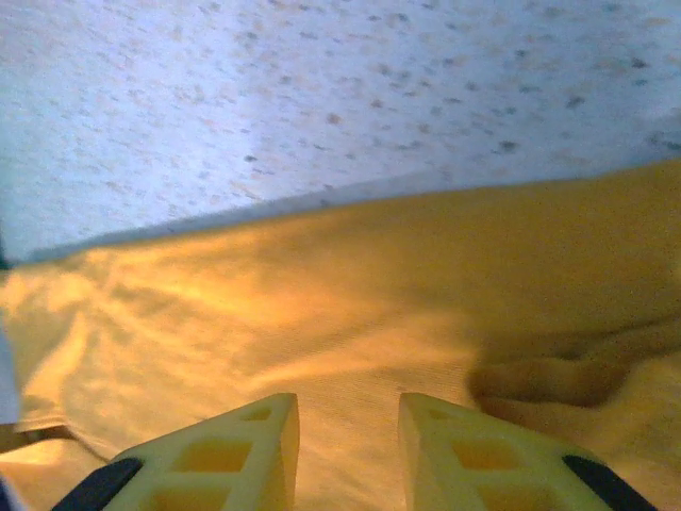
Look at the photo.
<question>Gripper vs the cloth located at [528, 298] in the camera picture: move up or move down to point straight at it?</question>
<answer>up</answer>
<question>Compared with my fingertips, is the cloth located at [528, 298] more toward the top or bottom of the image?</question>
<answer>top</answer>
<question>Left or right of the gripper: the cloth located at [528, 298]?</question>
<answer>right</answer>
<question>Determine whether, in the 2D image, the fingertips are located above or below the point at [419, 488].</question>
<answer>above</answer>
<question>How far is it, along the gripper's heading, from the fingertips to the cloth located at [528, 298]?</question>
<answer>1.3 centimetres</answer>
